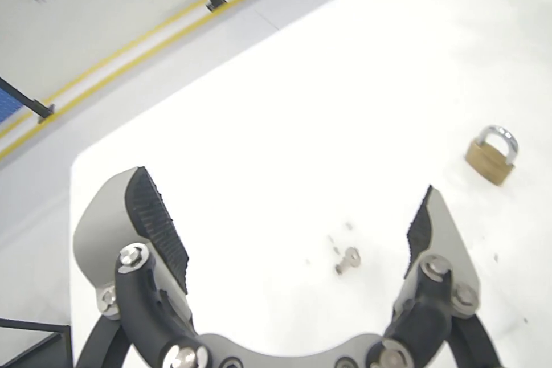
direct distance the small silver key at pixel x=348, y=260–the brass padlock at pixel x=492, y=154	6.8 inches
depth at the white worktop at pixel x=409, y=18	16.6 inches
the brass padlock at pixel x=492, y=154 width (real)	1.7 inches
